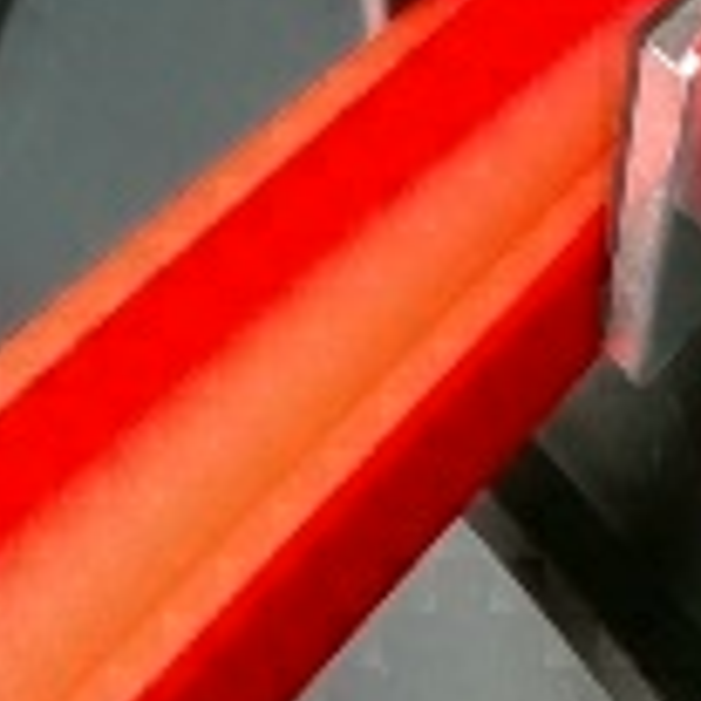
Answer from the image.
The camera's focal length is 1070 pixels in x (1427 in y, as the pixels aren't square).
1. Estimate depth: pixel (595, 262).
14.2 centimeters from the camera.
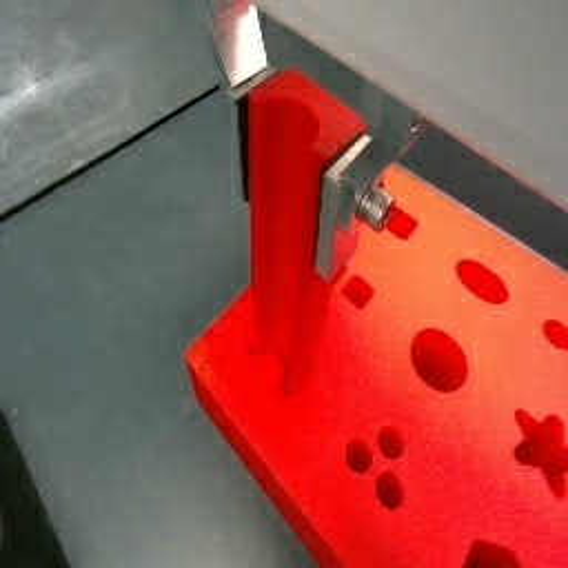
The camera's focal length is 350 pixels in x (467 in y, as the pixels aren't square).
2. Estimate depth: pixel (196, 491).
23.0 centimeters from the camera.
